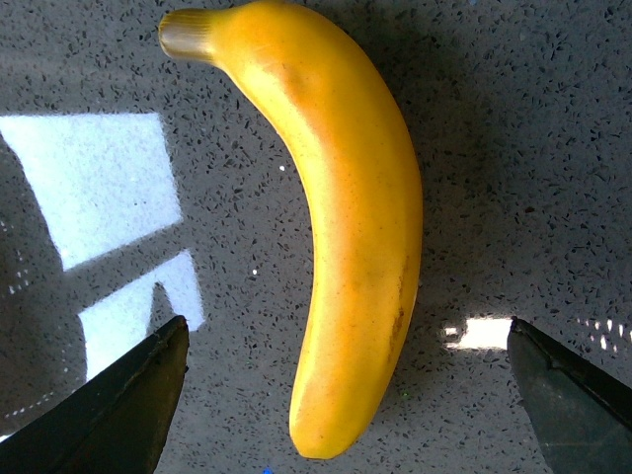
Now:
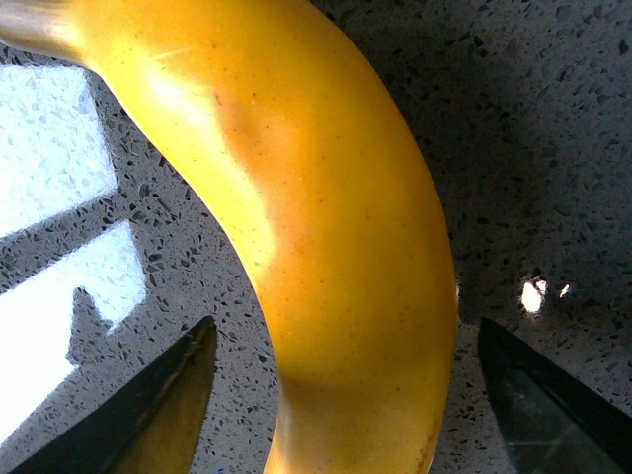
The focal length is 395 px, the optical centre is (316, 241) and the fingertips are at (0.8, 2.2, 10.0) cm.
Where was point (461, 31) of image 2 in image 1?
[423, 34]
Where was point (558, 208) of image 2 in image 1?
[497, 141]
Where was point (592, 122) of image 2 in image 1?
[510, 83]
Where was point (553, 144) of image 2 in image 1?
[487, 99]
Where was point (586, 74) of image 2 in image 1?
[501, 54]
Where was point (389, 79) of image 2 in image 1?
[382, 65]
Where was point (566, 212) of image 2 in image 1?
[502, 144]
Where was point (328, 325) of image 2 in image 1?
[339, 185]
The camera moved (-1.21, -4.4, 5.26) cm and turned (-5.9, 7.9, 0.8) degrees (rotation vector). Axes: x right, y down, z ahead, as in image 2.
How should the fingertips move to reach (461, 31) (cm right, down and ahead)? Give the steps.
Match in image 1: (423, 34)
Lens distortion: small
Without the rotation = (423, 34) rotated by (5.9, -7.9, -0.8) degrees = (368, -15)
Disparity in x = 368 − 461 = -93 px
Pixels from centre = 368 − 316 = 52 px
Depth = (focal length × move right − pixels from centre × move ahead) ÷ disparity = (395 × (-1.21) − 52 × 5.26) ÷ (-93) = (-477.95 − 273.52) ÷ (-93) = -751.47 ÷ (-93) = 8.1 cm
Right of the camera = (x − centre x) × depth ÷ focal length = (461 − 316) × 8.1 ÷ 395 = 3.0 cm
Down from the camera = (y − centre y) × depth ÷ focal length = (31 − 241) × 8.1 ÷ 395 = -4.3 cm
Offset = (right, down, depth) − fingertips = (3.0, -4.3, 8.1) − (0.8, 2.2, 10.0) = (2.2, -6.5, -1.9) cm
Would the fingertips close on that exact spot? no
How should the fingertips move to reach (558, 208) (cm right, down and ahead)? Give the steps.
Match in image 1: (497, 141)
Lens distortion: small
Without the rotation = (497, 141) rotated by (5.9, -7.9, -0.8) degrees = (437, 101)
Disparity in x = 437 − 558 = -121 px
Pixels from centre = 437 − 316 = 121 px
Depth = (focal length × move right − pixels from centre × move ahead) ÷ disparity = (395 × (-1.21) − 121 × 5.26) ÷ (-121) = (-477.95 − 636.46) ÷ (-121) = -1114.41 ÷ (-121) = 9.2 cm
Right of the camera = (x − centre x) × depth ÷ focal length = (558 − 316) × 9.2 ÷ 395 = 5.6 cm
Down from the camera = (y − centre y) × depth ÷ focal length = (208 − 241) × 9.2 ÷ 395 = -0.8 cm
Offset = (right, down, depth) − fingertips = (5.6, -0.8, 9.2) − (0.8, 2.2, 10.0) = (4.8, -3.0, -0.8) cm
Would the fingertips close on that exact spot? no
